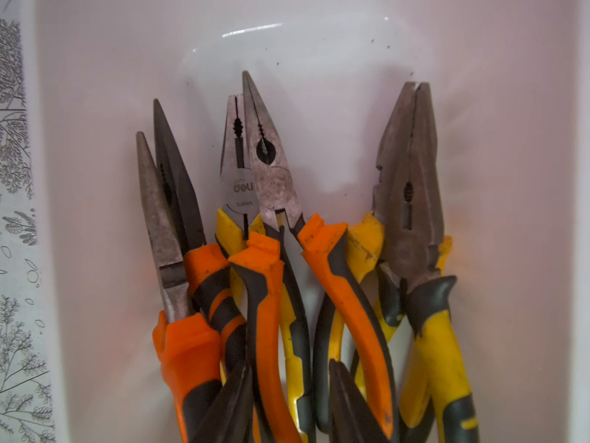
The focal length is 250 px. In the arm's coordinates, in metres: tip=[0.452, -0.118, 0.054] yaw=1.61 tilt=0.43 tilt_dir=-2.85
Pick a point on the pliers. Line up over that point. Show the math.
Pliers: pixel (191, 343)
Where the gripper would land: (301, 348)
Error right in the picture ≈ -0.035 m
Error up in the picture ≈ 0.015 m
Picture right, in the arm's axes = (cos(yaw), sin(yaw)) = (cos(1.61), sin(1.61)) = (-0.039, 0.999)
Picture up, in the arm's axes = (-sin(yaw), cos(yaw)) = (-0.999, -0.039)
Move = error right × picture right + error up × picture up = -0.035 × (-0.039, 0.999) + 0.015 × (-0.999, -0.039) = (-0.014, -0.036) m
New position = tip + move = (0.452, -0.118) + (-0.014, -0.036) = (0.438, -0.154) m
Length of the move = √((-0.014)² + (-0.036)²) = 0.039 m
Lined up to begin with (within 0.02 m)? 0.039 ≥ 0.02, so no
